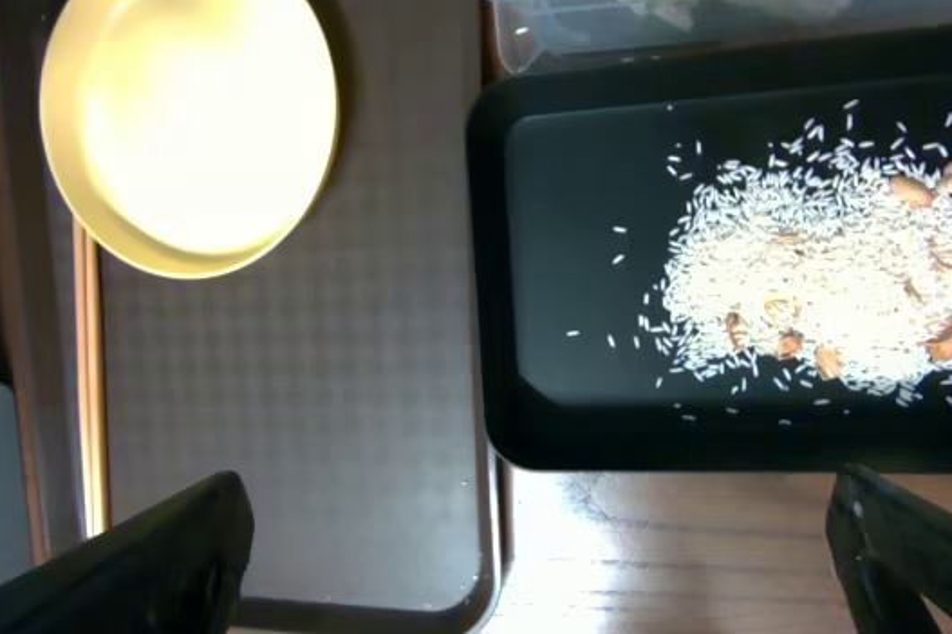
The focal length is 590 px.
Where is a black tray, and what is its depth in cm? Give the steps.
Position in the image: (575, 134)
Endpoints: (789, 46), (789, 468)
Apparent span = 468 - 46 = 422 px
Actual span ~ 19.5 cm
Distance = focal length * actual span / apparent span = 590 * 19.5 / 422 = 27.3 cm
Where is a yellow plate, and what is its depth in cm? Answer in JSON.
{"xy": [190, 111], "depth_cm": 33.4}
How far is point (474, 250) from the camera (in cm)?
29.7
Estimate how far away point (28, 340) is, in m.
0.375
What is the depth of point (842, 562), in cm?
8.9
